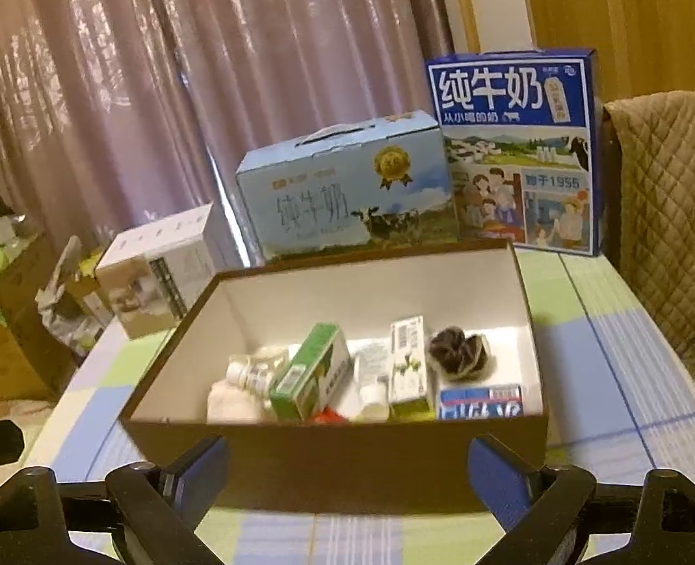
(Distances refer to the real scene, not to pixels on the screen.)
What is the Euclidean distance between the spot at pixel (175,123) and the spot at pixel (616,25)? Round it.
135 cm.
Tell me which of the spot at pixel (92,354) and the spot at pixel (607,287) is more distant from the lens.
The spot at pixel (92,354).
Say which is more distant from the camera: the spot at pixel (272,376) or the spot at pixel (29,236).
The spot at pixel (29,236).
